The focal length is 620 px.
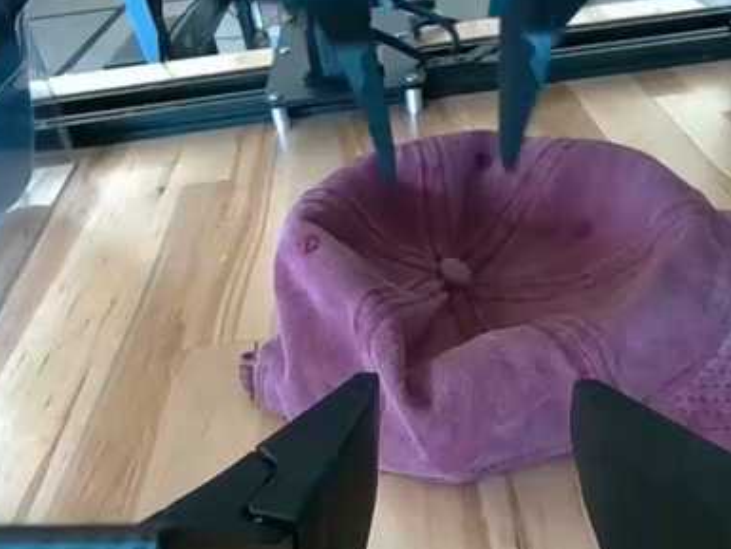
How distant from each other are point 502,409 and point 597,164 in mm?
131

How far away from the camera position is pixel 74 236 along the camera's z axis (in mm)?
431

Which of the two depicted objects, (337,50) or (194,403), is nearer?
(337,50)

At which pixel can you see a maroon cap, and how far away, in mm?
(583,335), 201 mm

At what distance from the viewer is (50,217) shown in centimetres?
45.6

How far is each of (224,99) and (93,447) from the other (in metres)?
0.330

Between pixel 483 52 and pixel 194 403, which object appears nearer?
pixel 194 403

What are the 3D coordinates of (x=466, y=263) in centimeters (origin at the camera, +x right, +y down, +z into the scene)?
(4.7, -0.5, 28.0)

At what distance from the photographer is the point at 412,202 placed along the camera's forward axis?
10.91 inches

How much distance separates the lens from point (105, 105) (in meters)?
0.555

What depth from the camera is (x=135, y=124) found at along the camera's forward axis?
1.738 ft

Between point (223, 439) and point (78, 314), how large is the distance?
142mm

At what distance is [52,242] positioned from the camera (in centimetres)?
42.9

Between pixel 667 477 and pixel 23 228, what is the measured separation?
1.537ft

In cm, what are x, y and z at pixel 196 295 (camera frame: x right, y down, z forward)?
(-9.3, 1.2, 35.6)

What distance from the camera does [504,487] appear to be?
22.5 centimetres

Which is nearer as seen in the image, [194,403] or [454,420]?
[454,420]

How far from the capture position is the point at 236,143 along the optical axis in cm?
50.3
